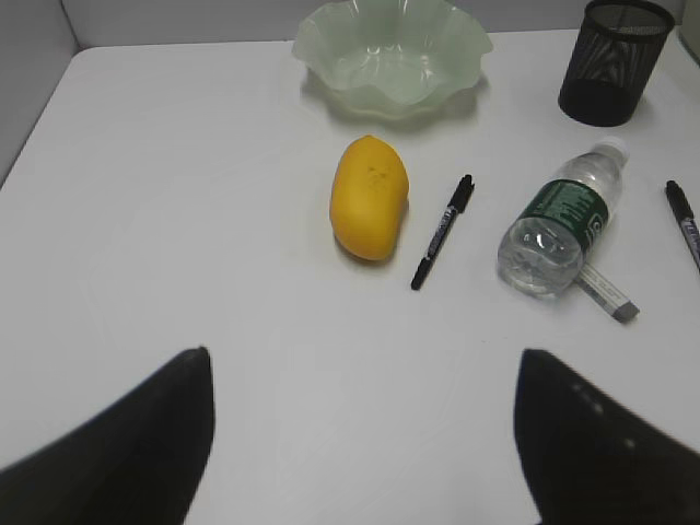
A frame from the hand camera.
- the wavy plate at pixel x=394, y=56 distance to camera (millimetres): 658
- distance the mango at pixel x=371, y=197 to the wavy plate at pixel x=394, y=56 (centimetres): 30.0
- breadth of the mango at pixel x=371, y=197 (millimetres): 66
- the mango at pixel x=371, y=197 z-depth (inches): 17.0
